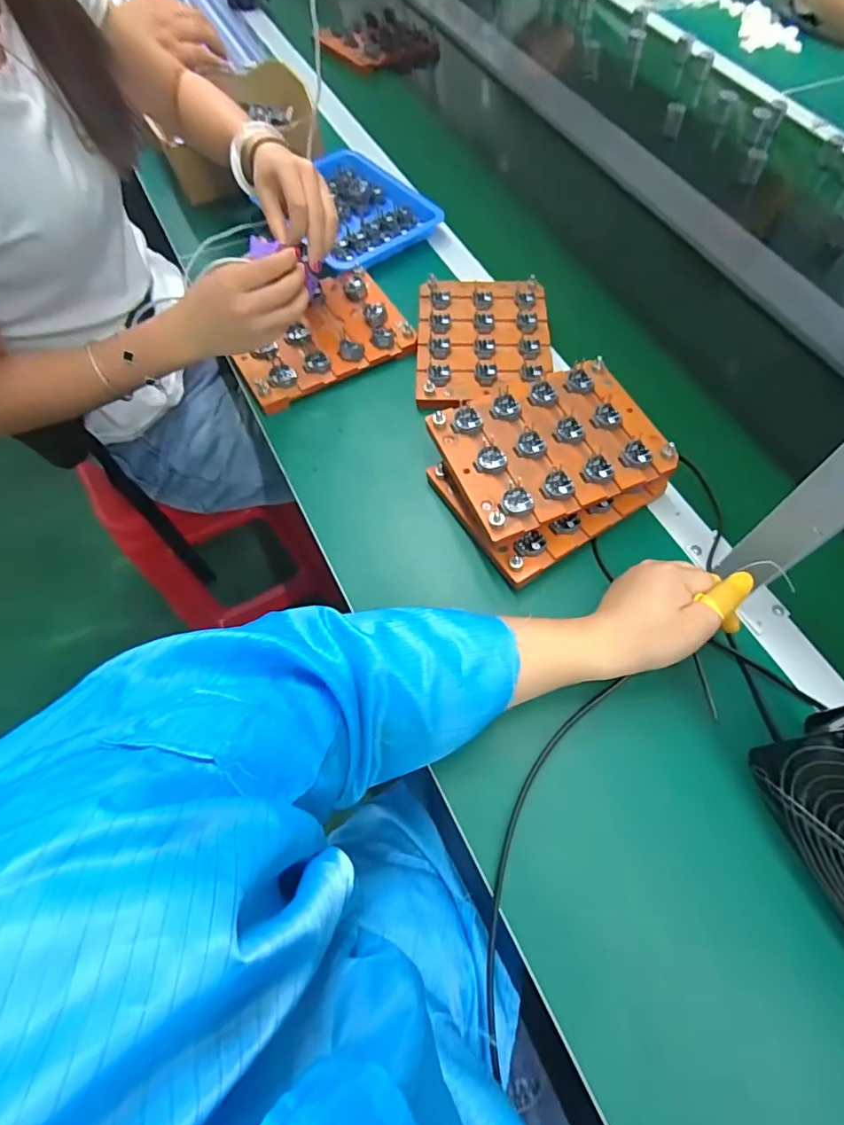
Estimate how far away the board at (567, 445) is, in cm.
46.8
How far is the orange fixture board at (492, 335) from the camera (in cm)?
58.5
